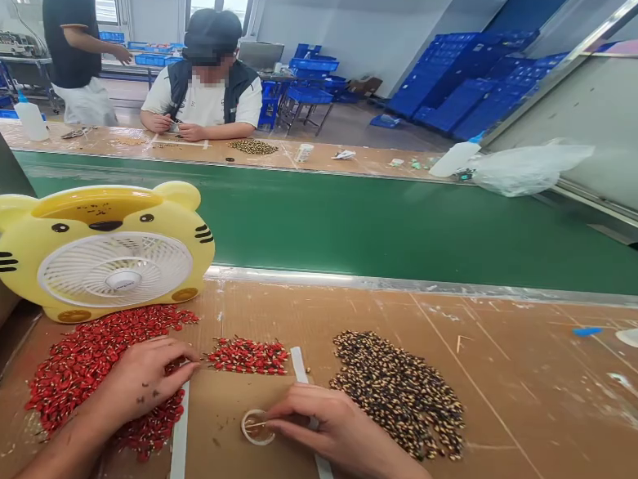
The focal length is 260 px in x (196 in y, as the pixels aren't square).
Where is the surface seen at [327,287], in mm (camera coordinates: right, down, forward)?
(12, 125, 561)

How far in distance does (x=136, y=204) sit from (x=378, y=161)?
1262 mm

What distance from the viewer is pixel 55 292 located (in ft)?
0.68

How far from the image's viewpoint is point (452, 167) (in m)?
1.36

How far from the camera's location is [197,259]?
31.3cm

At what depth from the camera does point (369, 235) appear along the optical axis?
154.1cm

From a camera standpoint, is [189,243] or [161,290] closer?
[189,243]

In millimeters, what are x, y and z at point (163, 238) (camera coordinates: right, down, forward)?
(-163, -1, 247)

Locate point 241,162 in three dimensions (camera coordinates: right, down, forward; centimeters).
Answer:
(-28.0, -39.4, 97.9)

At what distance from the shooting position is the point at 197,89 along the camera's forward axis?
3.416 feet

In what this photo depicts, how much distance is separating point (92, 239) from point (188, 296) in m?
0.21

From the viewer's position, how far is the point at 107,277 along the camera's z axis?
0.760 feet

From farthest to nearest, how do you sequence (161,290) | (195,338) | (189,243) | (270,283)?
(270,283) > (195,338) > (161,290) > (189,243)

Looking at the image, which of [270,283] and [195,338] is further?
[270,283]

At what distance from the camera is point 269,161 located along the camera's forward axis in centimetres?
103.5

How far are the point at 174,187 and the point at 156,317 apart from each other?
0.28 meters

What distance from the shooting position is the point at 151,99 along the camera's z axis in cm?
100.5

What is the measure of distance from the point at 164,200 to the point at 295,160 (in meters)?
0.94

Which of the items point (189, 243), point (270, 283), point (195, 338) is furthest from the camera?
point (270, 283)

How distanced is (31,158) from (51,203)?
888 millimetres

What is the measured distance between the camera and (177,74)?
0.96 m

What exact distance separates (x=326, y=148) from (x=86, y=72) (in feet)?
4.11
